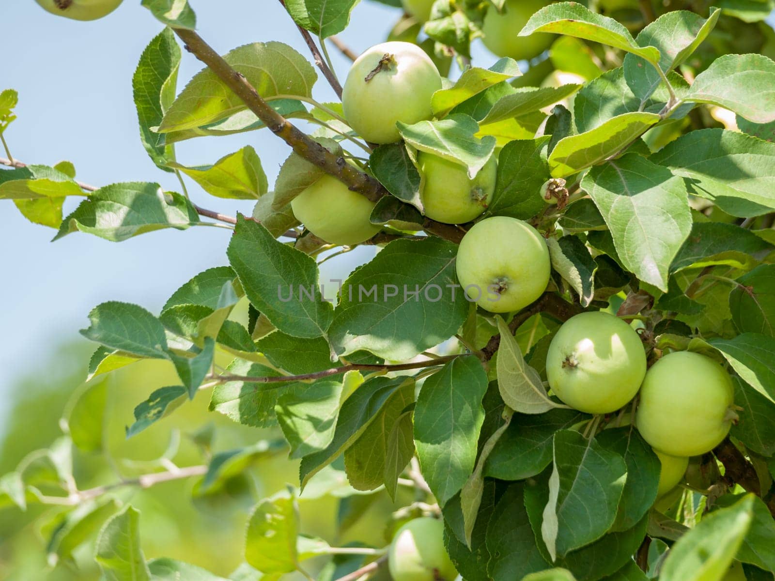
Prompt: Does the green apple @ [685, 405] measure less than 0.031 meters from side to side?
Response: No

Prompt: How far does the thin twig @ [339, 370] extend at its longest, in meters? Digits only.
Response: 0.148

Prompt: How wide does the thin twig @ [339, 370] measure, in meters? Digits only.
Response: 0.004

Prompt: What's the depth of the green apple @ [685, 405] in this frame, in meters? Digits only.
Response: 0.622

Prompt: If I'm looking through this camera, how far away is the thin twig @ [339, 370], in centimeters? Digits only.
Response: 67.0

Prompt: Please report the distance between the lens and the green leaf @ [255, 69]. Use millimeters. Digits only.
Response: 668

